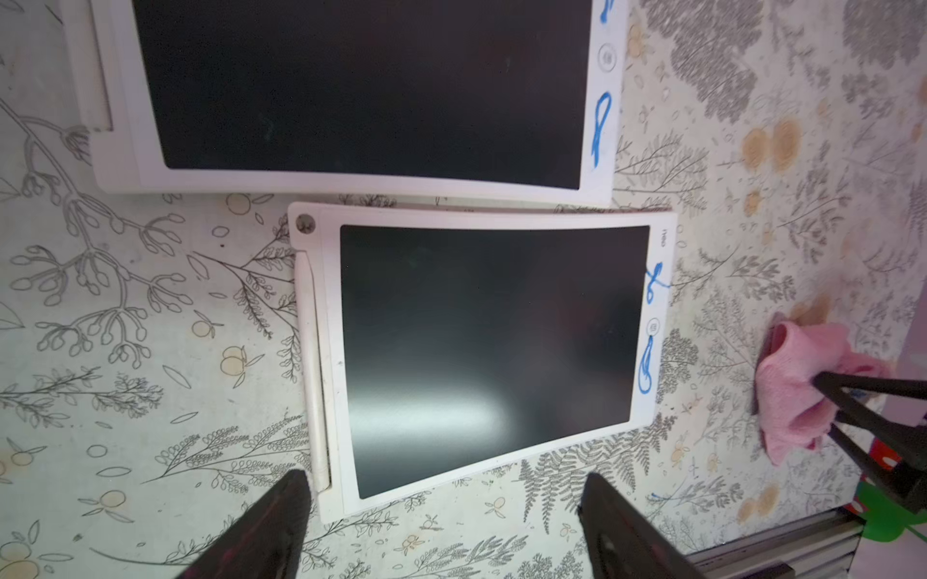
Prompt: Which way, and how far, should the hand shift sideways to be centered on the tiny printed word at (663, 238) (mm)? Reply in plain English.
Response: Roughly 149 millimeters to the right.

Prompt: Going 300 millimeters along the direction the fingers point: short of the tiny printed word at (663, 238) still? Yes or no?
Response: No

Prompt: Which direction along the image's vertical axis must the gripper shift to point at the tiny printed word at (663, 238)? Reply in plain English.
Response: Looks like up.

